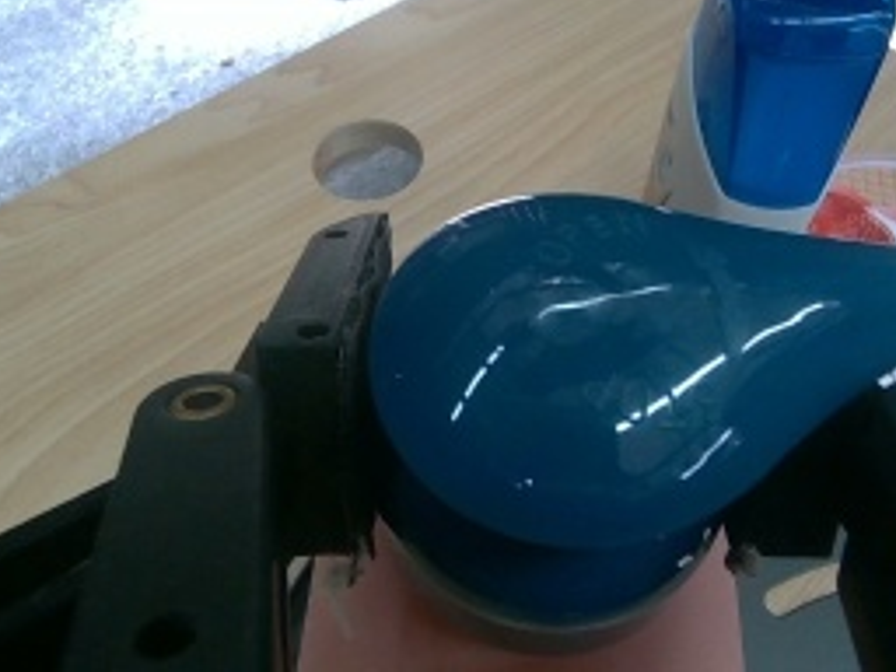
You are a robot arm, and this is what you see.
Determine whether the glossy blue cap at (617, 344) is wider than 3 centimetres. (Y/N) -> Y
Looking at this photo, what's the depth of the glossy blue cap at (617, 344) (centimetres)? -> 7.3 centimetres
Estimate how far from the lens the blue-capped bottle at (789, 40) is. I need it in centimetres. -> 13.6 centimetres
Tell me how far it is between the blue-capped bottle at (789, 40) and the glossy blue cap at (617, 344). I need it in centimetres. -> 9.0 centimetres
